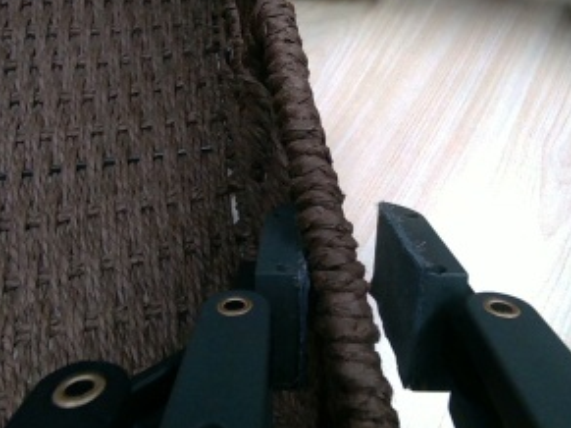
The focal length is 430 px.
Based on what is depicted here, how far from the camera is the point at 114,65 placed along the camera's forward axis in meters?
0.245

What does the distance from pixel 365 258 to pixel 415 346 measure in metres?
0.128

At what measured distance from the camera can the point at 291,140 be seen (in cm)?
9.7

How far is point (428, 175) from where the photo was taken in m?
0.229

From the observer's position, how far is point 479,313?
6.8 cm

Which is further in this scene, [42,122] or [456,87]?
[456,87]

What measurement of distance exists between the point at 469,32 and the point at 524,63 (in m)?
0.042

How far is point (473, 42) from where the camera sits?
28.2 cm

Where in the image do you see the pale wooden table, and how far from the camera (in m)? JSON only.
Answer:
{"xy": [497, 142], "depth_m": 0.243}

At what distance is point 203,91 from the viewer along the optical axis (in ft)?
0.789

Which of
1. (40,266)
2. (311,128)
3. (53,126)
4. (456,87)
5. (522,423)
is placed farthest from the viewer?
(456,87)

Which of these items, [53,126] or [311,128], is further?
[53,126]

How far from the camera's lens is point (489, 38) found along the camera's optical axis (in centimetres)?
28.4

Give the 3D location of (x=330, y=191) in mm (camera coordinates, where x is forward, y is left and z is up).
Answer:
(90, -10, 5)

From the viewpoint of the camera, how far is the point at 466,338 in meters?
0.068

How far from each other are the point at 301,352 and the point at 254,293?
1.5 centimetres

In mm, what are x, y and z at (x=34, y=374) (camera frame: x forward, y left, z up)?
(171, 98, -63)

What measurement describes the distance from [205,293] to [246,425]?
0.476ft
